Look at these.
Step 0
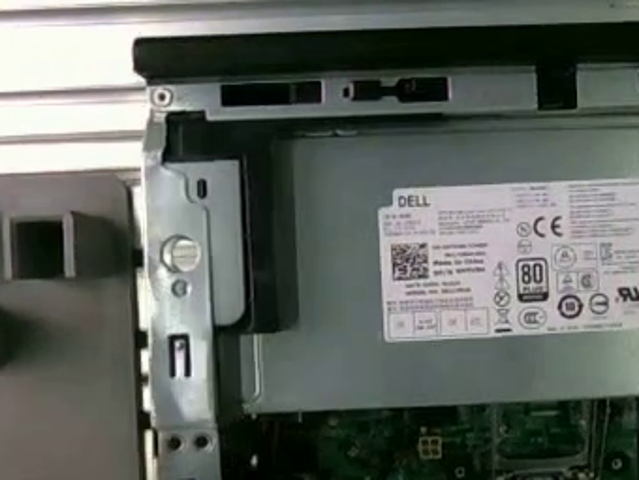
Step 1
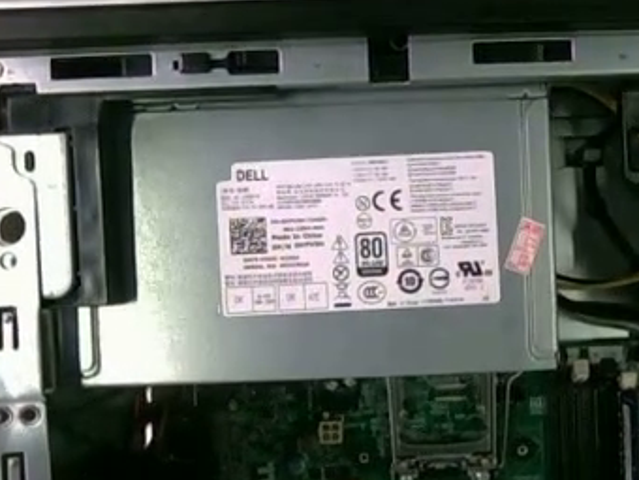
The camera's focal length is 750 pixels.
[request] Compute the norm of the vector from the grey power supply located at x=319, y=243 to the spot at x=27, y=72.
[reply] 9.0 cm
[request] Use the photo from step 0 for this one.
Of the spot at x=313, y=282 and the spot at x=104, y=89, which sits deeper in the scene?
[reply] the spot at x=104, y=89
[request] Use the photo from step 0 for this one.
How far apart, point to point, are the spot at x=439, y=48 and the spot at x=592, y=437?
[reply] 22.3 cm
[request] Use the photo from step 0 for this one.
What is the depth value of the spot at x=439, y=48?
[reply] 19.6 cm
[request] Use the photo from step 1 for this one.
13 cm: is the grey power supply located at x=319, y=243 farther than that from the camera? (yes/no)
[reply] yes
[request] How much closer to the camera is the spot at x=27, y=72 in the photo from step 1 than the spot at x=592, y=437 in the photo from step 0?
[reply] 12.7 cm
